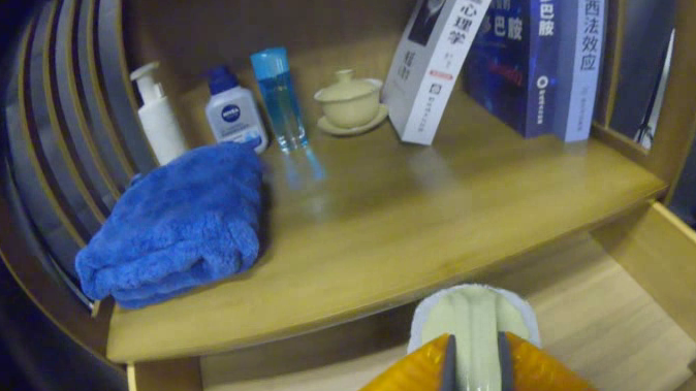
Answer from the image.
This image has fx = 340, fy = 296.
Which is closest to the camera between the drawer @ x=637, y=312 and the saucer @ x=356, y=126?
That's the drawer.
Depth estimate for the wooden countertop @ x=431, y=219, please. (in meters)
Its depth is about 0.251 m.
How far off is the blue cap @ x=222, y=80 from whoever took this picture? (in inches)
14.7 in or so.
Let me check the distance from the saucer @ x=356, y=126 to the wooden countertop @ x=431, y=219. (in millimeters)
I get 195 mm.
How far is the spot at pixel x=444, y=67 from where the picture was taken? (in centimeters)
I'd say 29.8 cm.
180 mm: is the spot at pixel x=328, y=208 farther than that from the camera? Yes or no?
yes
